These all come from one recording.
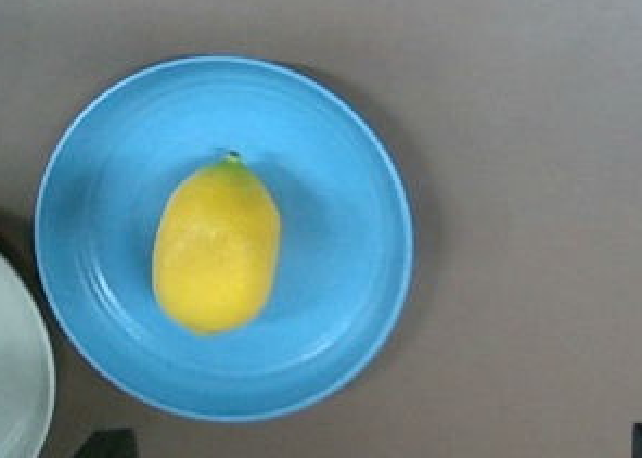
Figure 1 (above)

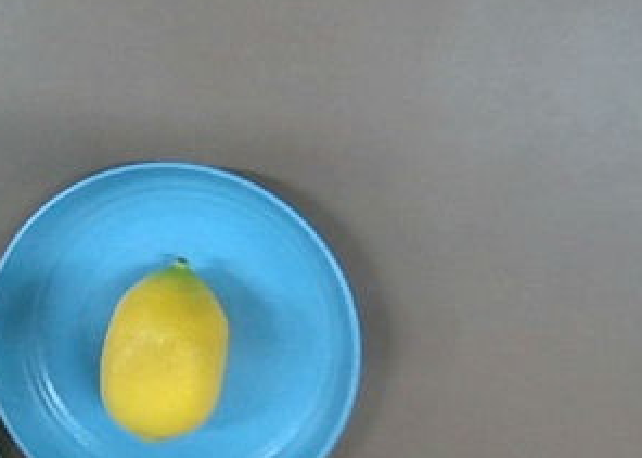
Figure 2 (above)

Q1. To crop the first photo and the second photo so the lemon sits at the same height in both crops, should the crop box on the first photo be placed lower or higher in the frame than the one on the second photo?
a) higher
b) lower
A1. a

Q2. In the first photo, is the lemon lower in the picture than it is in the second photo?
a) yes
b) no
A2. b

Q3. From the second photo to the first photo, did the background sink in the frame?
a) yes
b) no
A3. b

